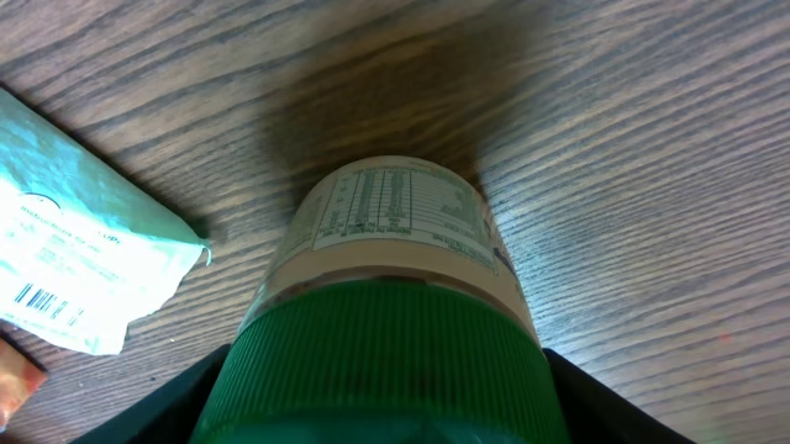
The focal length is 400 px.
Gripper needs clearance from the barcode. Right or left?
Right.
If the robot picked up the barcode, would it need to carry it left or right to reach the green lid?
Right.
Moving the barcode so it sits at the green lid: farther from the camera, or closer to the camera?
Closer.
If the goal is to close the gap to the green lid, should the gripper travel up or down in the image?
Up.
